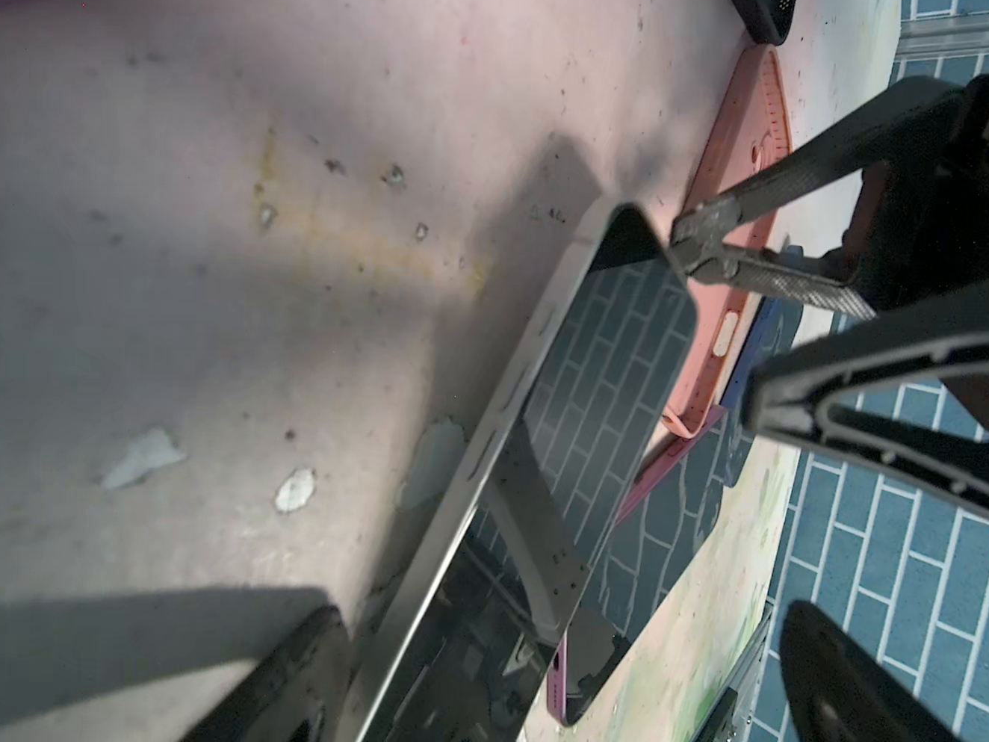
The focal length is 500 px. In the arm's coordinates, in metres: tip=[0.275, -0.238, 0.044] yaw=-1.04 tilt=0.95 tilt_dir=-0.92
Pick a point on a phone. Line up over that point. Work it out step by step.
Phone: at (456, 662)
Going straight down, the gripper lands at: (461, 566)
Offset right in the image ≈ -0.004 m
Offset up in the image ≈ -0.023 m
Image right, in the arm's axes = (cos(yaw), sin(yaw)) = (cos(-1.04), sin(-1.04)) = (0.506, -0.862)
Image up, in the arm's axes = (-sin(yaw), cos(yaw)) = (0.862, 0.506)
Move = offset right × image right + offset up × image up = -0.004 × (0.506, -0.862) + (-0.023) × (0.862, 0.506) = (-0.022, -0.008) m
New position = tip + move = (0.275, -0.238) + (-0.022, -0.008) = (0.253, -0.246) m
Length of the move = √((-0.022)² + (-0.008)²) = 0.023 m
Lined up already (within 0.02 m)? 0.023 ≥ 0.02, so no
